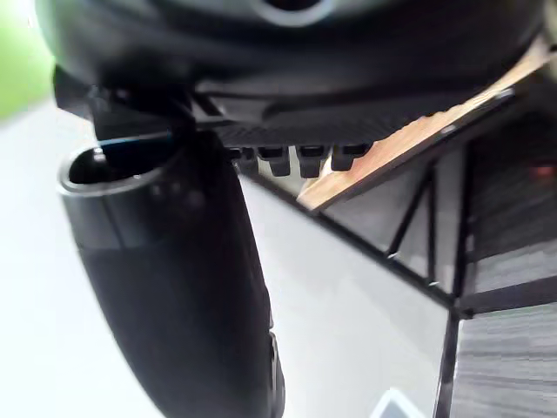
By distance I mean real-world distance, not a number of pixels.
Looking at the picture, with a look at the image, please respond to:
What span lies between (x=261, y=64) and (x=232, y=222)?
0.034m

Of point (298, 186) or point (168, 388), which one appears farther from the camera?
point (298, 186)

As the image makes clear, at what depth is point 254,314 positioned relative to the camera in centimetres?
7.0

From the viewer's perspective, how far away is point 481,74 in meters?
0.051

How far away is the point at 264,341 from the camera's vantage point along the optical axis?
0.076m

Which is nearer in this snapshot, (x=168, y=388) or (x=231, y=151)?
(x=168, y=388)

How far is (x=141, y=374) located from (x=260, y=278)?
3.7cm

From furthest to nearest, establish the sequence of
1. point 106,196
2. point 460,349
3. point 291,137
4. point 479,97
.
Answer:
point 460,349 > point 479,97 > point 291,137 > point 106,196

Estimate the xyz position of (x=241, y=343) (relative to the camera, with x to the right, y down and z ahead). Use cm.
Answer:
(-1.1, 3.4, 6.8)

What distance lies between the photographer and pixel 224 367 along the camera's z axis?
0.067 metres

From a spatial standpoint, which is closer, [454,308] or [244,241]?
[244,241]

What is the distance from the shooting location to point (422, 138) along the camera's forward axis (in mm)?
543

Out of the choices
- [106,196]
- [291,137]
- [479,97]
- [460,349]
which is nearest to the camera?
[106,196]

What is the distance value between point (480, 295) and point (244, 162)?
1116 millimetres

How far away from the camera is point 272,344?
0.090 metres

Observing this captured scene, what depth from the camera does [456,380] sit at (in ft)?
2.759

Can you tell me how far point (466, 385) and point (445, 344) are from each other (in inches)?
5.48

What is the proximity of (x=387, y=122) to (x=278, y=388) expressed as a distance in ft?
0.300

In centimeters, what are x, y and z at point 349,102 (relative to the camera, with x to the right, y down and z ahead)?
(1.3, -2.2, 5.3)

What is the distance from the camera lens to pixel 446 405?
81.2 cm

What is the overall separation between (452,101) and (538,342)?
39.03 inches

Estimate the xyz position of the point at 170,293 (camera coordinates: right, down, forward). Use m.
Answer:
(-0.024, 0.017, 0.055)

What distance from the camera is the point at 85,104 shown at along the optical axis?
0.174ft
